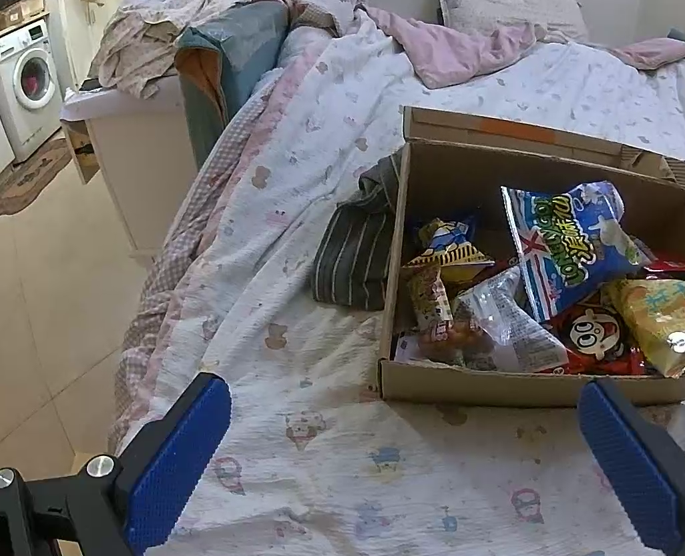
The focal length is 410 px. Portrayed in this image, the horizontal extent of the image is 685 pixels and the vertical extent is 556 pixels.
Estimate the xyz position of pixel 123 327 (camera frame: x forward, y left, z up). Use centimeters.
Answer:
(99.0, 59.4, -13.4)

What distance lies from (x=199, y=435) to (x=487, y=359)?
20.8 centimetres

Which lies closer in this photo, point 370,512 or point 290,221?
point 370,512

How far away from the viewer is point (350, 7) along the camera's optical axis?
0.796 metres

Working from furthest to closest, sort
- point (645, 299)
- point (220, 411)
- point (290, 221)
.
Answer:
point (290, 221)
point (645, 299)
point (220, 411)

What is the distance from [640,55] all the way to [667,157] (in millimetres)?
965

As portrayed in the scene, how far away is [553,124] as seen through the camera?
1.972ft

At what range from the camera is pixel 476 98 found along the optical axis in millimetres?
672

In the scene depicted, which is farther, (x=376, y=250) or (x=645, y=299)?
(x=376, y=250)

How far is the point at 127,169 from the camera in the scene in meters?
0.803

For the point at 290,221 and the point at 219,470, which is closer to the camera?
the point at 219,470

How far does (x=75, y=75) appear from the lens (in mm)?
2255

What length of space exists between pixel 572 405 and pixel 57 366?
117.5cm

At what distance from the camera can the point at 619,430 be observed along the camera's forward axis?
2.92 inches

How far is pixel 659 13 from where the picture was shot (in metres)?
1.073

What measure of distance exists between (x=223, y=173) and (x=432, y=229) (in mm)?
285

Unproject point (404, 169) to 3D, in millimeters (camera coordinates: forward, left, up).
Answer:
(294, -45, 81)

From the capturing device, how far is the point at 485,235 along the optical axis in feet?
1.239

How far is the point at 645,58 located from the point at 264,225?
1245mm

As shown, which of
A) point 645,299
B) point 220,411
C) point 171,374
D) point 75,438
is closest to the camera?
point 220,411

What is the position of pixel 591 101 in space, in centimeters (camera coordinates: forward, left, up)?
(66.9, -49.8, 36.2)

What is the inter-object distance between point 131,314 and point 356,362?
0.910 meters

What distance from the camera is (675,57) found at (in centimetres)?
80.8
